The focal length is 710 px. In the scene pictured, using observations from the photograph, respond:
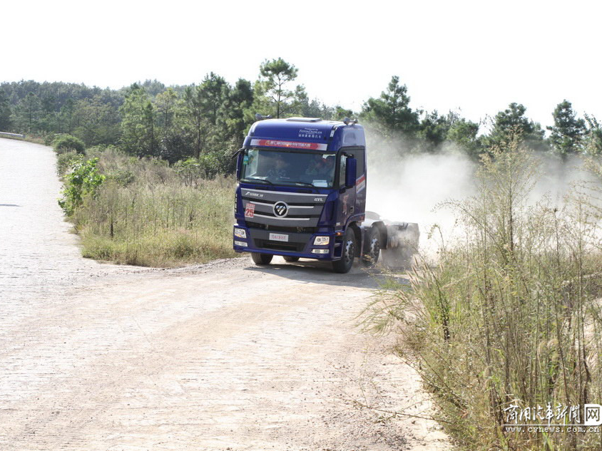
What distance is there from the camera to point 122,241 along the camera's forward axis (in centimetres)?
1765

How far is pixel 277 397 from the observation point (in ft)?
21.7

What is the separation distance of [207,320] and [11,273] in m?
5.36

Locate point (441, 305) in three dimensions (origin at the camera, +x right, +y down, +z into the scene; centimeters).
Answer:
(159, 90, 799)

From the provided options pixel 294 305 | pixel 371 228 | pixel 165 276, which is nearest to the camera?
pixel 294 305

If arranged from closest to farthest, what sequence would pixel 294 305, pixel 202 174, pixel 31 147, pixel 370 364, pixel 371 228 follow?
pixel 370 364, pixel 294 305, pixel 371 228, pixel 202 174, pixel 31 147

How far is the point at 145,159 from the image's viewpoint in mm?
56307

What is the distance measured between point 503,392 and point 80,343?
540 cm

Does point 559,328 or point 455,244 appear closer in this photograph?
point 559,328

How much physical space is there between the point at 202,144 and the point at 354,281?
1972 inches

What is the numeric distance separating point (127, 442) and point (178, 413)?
723mm

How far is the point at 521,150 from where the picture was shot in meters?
6.68

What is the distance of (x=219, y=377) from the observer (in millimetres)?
7214

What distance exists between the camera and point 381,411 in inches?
246

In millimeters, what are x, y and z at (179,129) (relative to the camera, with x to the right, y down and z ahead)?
(-11802, -9343, 68685)

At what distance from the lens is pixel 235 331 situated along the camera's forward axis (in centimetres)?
932

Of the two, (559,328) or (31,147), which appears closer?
(559,328)

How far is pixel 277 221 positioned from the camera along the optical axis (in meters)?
15.1

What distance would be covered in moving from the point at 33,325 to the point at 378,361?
15.1 ft

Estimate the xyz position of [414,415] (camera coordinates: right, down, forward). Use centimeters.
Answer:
(95, 160, 597)

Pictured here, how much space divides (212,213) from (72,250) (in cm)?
480

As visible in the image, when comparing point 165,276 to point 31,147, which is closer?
point 165,276

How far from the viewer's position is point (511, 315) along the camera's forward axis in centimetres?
499
